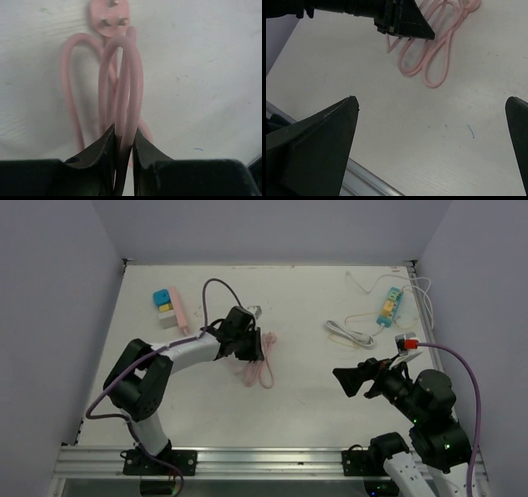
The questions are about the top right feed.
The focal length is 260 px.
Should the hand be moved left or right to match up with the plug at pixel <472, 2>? right
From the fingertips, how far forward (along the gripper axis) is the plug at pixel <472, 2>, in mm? 330 mm
